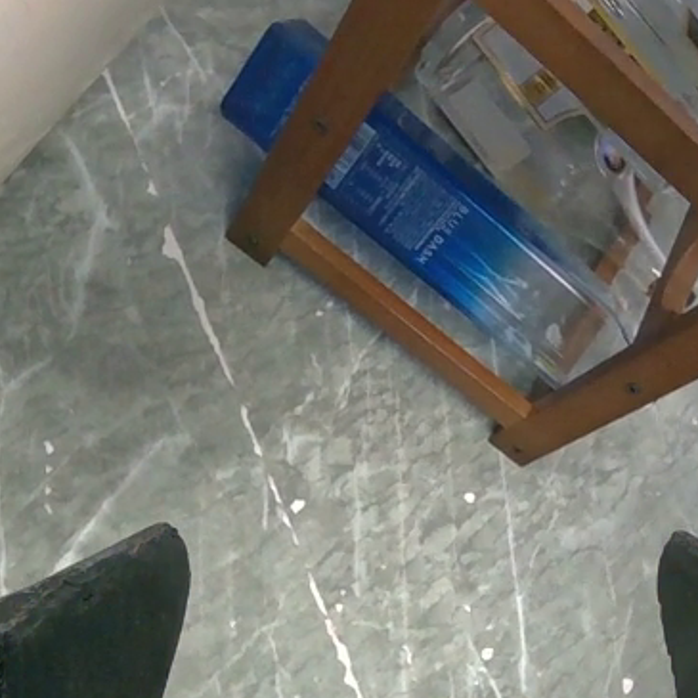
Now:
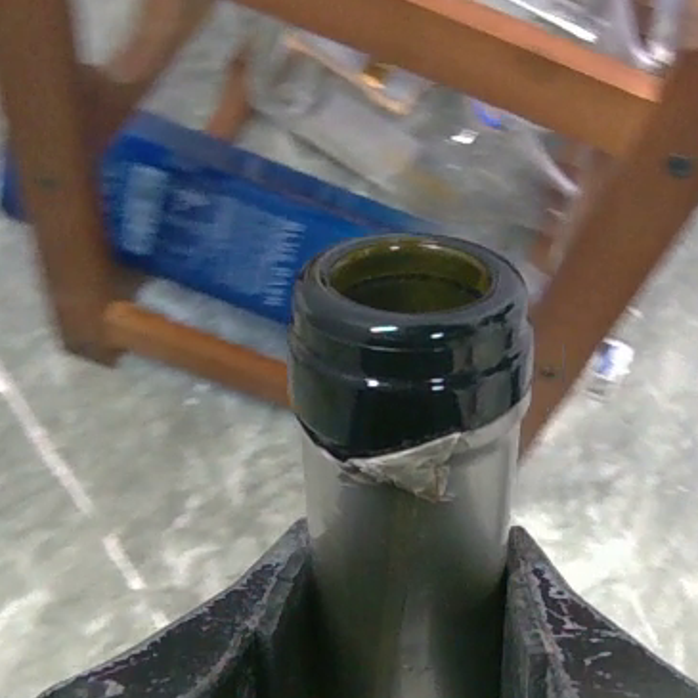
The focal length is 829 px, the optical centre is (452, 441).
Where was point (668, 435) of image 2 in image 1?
[657, 448]
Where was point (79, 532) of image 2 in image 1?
[222, 395]
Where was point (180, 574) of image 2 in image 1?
[290, 452]
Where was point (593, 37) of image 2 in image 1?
out of view
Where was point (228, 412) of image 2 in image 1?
[347, 330]
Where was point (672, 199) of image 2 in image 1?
out of view
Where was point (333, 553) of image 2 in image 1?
moved
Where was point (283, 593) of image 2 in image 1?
on the gripper
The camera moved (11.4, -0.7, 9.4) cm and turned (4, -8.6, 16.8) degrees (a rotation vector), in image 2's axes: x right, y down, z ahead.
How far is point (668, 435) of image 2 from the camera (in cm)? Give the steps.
Match in image 1: (657, 448)
Lens distortion: small
Corrected for the turn = (657, 448) rotated by (-4, 8.6, -16.8) degrees = (795, 426)
Shift in x = 795 - 668 = 127 px
Pixels from centre = 795 - 452 = 343 px
Depth = (focal length * move right - pixels from centre * move ahead) / shift = (829 * 11.4 - 343 * 9.4) / 127 = (9450.6 - 3224.2) / 127 = 6226.4 / 127 = 49.0 cm
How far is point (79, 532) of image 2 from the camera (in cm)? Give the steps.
Match in image 1: (222, 395)
Lens distortion: small
Corrected for the turn = (222, 395) rotated by (-4, 8.6, -16.8) degrees = (355, 501)
Shift in x = 355 - 79 = 276 px
Pixels from centre = 355 - 452 = -97 px
Depth = (focal length * move right - pixels from centre * move ahead) / shift = (829 * 11.4 - (-97) * 9.4) / 276 = (9450.6 - (-911.8)) / 276 = 10362.4 / 276 = 37.5 cm
